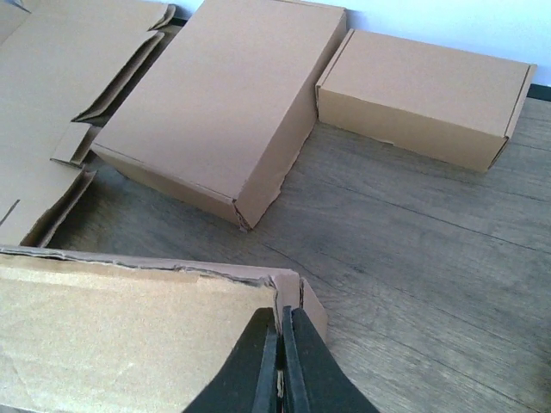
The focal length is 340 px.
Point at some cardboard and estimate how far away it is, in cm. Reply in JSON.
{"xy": [106, 333], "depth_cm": 13.6}
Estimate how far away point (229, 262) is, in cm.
33.4
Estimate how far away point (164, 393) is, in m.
0.13
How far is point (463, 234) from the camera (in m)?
0.31
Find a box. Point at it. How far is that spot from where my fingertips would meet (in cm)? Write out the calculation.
Where the fingertips would meet: at (279, 327), depth ~ 9.5 cm
Box: at (444, 103), depth ~ 30.8 cm
Forward = object depth - fingertip depth = 30.8 - 9.5 = 21.3 cm
Right of the fingertips ~ 15.6 cm
Down from the fingertips ~ -12.9 cm
Total distance = sqrt(forward**2 + right**2 + down**2) = sqrt(21.3**2 + 15.6**2 + (-12.9)**2) = 29.4 cm
